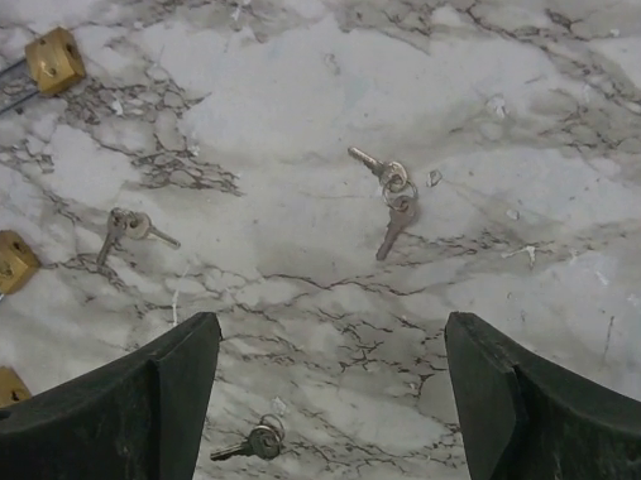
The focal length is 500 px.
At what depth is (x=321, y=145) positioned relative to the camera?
10.22 inches

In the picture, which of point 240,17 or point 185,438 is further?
point 240,17

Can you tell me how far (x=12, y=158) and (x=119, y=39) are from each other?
10.0cm

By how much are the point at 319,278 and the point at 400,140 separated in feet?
0.27

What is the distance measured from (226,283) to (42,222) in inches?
4.94

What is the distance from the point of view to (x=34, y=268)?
1.000ft

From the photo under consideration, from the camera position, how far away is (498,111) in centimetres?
23.5

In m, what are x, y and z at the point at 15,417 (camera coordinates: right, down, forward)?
(-0.047, 0.027, 0.078)

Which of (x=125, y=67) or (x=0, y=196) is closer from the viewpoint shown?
(x=125, y=67)

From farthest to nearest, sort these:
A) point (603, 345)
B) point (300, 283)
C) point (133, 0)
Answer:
point (133, 0)
point (300, 283)
point (603, 345)

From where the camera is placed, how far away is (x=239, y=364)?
0.27 meters

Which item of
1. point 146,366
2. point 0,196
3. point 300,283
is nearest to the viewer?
point 146,366

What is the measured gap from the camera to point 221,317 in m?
0.28

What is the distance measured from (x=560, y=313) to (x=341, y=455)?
0.434ft

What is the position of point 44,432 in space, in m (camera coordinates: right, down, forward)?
(-0.037, 0.026, 0.069)

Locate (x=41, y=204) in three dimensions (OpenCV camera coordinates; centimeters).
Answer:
(-16.7, -2.1, 31.0)

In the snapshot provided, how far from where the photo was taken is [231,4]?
0.900 feet

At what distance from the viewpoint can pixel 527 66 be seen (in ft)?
0.76

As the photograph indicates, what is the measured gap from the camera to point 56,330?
307 millimetres

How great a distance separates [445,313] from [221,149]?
147 mm

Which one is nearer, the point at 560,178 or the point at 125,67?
the point at 560,178

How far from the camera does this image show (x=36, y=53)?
295mm

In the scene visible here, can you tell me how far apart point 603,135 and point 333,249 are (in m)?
0.14
